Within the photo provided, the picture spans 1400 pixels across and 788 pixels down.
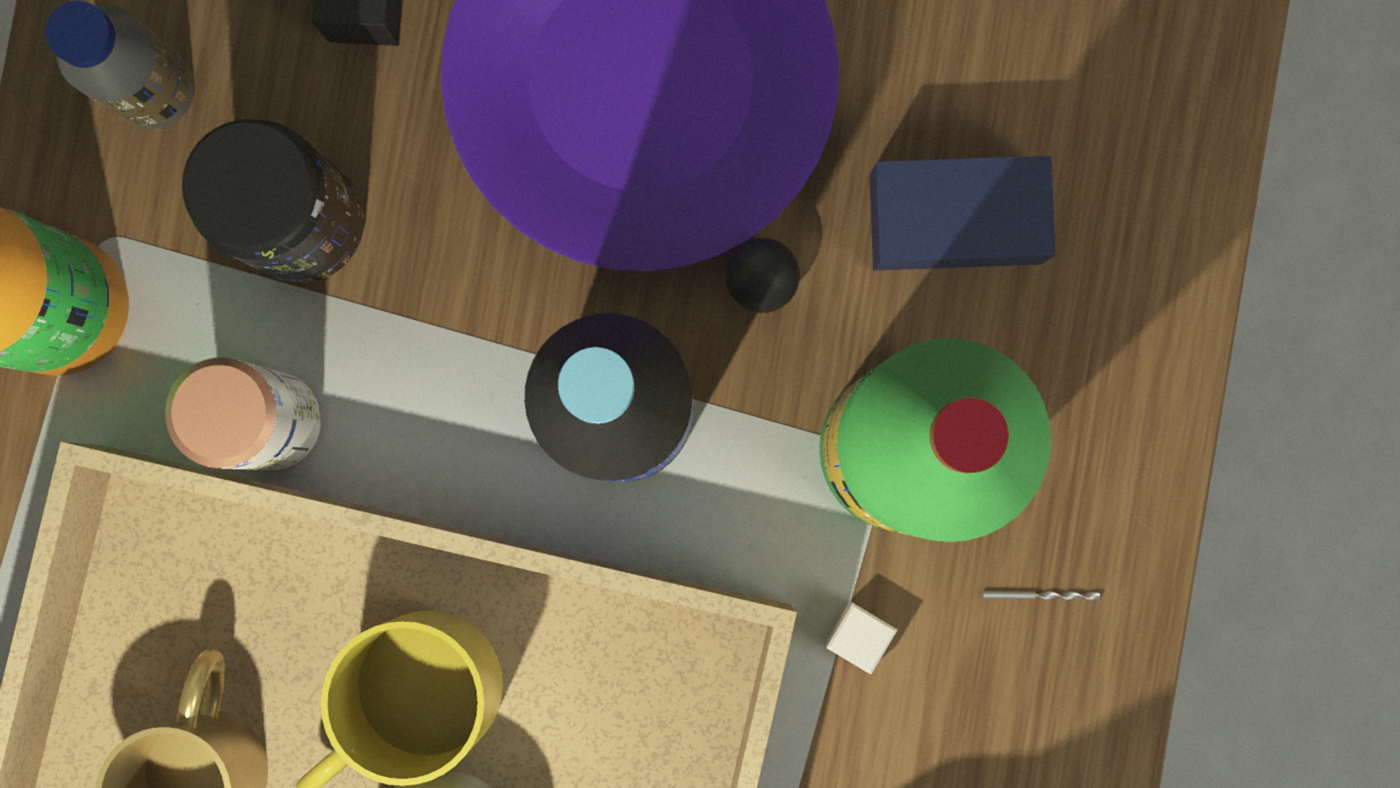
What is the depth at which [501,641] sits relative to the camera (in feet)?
3.883

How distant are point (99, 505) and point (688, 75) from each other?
0.389 metres

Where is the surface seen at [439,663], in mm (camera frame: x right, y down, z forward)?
(-138, 143, 1179)

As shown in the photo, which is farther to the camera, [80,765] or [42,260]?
[80,765]

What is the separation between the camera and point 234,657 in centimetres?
118.3

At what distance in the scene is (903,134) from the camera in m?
1.199

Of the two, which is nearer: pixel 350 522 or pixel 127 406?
pixel 350 522

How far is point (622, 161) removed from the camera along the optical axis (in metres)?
1.194

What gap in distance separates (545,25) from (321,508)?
290 millimetres

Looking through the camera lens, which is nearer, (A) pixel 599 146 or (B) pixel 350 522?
(B) pixel 350 522

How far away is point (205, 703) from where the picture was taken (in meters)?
1.156

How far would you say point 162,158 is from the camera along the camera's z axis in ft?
3.933

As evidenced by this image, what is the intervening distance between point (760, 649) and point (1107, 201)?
305 mm

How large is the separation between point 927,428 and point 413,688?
396 millimetres

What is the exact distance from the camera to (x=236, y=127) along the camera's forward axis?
3.448ft

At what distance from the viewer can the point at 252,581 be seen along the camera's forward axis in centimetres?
118.5

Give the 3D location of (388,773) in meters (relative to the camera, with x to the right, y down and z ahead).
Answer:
(-0.153, 0.187, 1.093)
